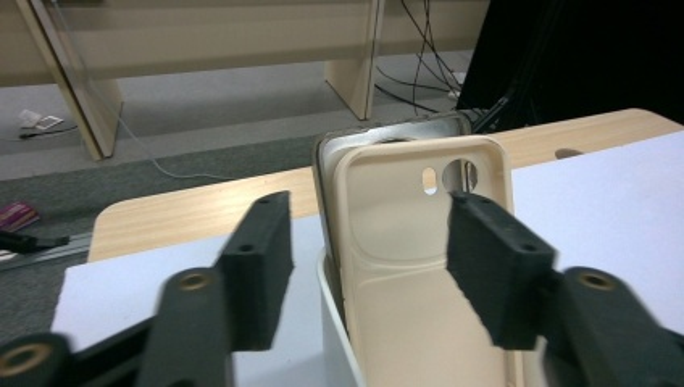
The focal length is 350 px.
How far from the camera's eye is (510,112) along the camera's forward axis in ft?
4.666

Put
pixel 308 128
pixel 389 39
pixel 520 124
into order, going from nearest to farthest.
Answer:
pixel 520 124 → pixel 389 39 → pixel 308 128

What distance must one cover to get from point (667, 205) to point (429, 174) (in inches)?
13.71

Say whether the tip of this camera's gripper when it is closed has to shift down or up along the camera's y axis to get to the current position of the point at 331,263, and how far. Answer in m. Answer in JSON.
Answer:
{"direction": "down", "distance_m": 0.022}

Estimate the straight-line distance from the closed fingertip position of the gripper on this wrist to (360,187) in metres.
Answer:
0.040

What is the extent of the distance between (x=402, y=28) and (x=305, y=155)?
0.715 meters

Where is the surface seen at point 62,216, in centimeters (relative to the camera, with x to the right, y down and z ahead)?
(-96.8, 7.9, 120.4)

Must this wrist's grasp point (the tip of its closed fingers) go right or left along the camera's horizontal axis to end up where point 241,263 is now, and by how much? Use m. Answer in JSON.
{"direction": "left", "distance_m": 0.030}

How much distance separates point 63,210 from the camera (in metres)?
1.226

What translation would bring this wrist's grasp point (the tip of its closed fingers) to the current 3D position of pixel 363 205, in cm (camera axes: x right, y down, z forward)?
(0.0, -0.2, 4.1)

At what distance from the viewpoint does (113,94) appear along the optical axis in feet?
5.657

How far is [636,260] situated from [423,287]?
249mm

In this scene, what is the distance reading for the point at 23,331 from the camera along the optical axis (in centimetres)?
88.0

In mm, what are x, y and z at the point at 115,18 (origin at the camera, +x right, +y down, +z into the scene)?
(-781, -608, 1201)

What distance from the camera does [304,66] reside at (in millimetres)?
2354

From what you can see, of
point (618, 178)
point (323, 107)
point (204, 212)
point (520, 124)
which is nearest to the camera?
point (204, 212)

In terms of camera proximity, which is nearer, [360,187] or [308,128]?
[360,187]

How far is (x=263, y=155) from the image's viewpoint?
1.553m

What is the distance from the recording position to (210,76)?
2.172m

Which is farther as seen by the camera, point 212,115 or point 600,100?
point 212,115

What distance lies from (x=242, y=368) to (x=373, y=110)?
5.845ft

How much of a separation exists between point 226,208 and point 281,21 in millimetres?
1271

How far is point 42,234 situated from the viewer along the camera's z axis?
1136 millimetres

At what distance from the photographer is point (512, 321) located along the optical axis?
0.075 metres

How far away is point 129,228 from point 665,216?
1.690 ft

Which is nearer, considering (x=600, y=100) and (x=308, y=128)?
(x=600, y=100)

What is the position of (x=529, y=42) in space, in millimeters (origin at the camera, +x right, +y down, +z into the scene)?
(698, -559, 1282)
